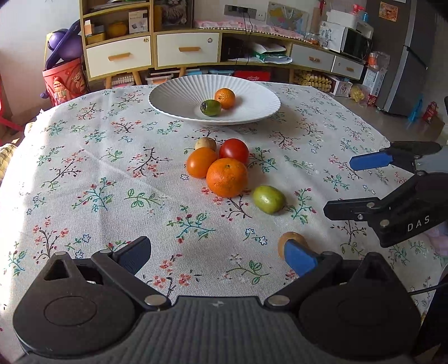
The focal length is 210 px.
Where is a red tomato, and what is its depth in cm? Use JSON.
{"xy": [234, 151], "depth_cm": 22.3}
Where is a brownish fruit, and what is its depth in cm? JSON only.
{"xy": [205, 143], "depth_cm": 23.8}
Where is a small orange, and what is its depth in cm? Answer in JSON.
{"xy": [224, 98], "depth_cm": 31.6}
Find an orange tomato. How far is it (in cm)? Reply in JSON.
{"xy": [200, 162], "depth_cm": 21.5}
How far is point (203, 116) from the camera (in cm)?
31.3
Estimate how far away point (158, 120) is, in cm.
31.2
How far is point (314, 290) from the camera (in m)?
0.066
